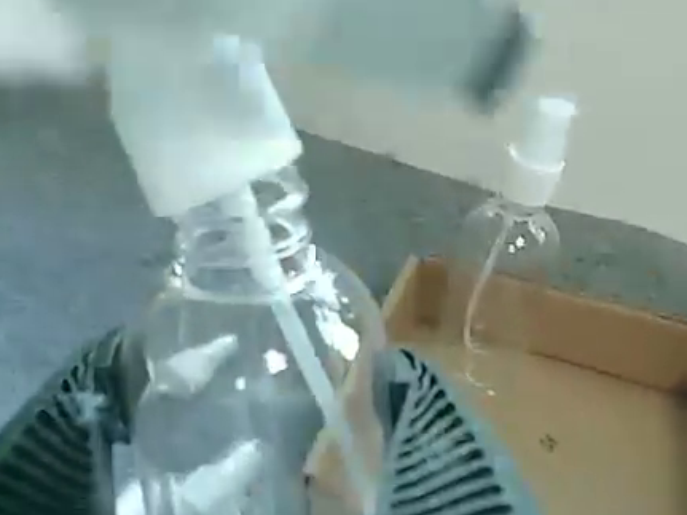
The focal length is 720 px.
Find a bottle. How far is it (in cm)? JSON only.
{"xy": [507, 244], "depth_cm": 29.8}
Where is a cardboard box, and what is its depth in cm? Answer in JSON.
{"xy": [635, 428], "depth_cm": 32.5}
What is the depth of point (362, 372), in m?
0.102
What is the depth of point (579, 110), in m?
0.450
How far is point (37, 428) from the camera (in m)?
0.092
